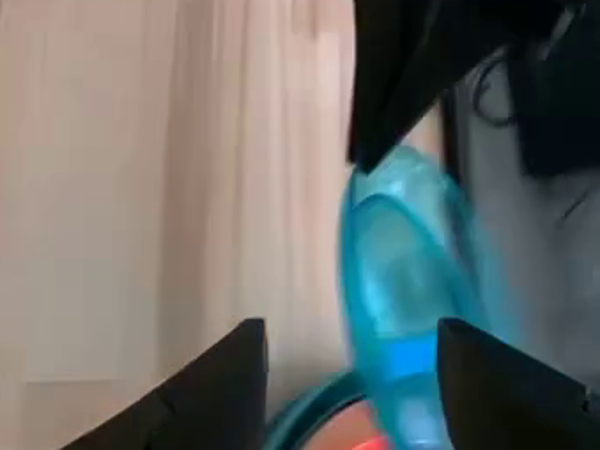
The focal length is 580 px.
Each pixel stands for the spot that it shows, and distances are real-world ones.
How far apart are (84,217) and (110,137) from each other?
45mm

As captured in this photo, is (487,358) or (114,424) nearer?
(114,424)

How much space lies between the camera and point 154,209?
30.7cm

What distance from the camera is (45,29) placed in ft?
0.928

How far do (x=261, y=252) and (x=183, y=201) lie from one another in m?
0.060

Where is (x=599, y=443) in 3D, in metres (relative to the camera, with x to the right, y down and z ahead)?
(0.033, 0.024, 0.061)

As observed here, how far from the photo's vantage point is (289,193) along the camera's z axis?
377mm

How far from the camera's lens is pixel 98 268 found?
28.0 cm

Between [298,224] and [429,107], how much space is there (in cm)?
20.1

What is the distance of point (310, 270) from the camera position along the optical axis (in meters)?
0.378

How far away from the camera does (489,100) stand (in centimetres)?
233.2

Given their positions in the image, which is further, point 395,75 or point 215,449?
point 395,75

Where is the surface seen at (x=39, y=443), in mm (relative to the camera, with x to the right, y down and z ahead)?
(-113, 95, 247)

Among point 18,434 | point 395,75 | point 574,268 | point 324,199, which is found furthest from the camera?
point 574,268

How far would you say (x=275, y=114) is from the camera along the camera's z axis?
0.382m

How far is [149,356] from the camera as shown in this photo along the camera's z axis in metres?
0.289

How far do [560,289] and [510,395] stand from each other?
2.662 meters

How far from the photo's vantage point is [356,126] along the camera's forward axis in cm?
19.6

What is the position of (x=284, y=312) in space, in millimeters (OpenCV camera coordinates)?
(-10, 54, 355)

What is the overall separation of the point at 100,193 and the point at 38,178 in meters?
0.030

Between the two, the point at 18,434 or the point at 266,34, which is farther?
the point at 266,34

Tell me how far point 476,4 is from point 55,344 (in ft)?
0.725

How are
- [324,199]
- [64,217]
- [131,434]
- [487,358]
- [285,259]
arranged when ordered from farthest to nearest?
[324,199], [285,259], [64,217], [487,358], [131,434]
